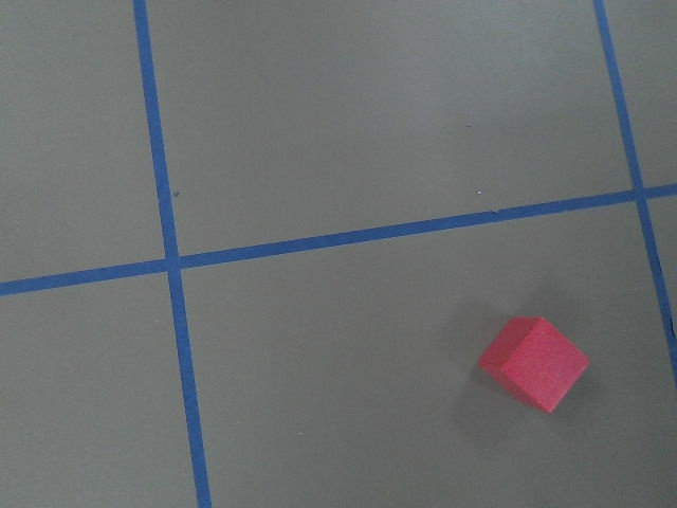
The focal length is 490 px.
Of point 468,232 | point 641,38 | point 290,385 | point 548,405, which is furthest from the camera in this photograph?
point 641,38

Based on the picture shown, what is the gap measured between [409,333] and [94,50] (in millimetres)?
345

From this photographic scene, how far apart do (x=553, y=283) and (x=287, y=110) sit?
26.7 centimetres

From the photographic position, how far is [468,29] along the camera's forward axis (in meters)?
0.430

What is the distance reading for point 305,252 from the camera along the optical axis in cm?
39.9

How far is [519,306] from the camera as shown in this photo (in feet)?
1.351

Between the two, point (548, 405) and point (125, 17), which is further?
point (125, 17)

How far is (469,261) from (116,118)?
310 millimetres

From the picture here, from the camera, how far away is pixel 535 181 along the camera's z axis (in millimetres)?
423

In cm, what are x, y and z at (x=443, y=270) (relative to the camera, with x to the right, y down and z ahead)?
(8.7, 1.2, 40.8)

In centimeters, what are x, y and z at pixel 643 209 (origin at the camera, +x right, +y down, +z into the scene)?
(26.8, -4.1, 43.1)

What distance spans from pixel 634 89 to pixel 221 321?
414mm

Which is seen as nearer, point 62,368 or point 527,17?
point 62,368

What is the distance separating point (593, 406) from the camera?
410 millimetres

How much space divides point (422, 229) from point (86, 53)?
0.309m

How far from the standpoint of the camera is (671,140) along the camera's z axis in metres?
0.439

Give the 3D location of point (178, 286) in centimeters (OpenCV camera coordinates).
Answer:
(-12.6, 2.4, 38.7)

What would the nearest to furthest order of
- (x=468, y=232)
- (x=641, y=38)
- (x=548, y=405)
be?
(x=548, y=405) → (x=468, y=232) → (x=641, y=38)

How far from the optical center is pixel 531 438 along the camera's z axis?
15.84 inches

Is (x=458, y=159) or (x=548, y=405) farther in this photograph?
(x=458, y=159)

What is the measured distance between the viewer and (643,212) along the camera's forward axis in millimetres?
431

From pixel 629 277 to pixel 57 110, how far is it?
495 mm

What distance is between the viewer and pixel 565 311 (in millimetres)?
415
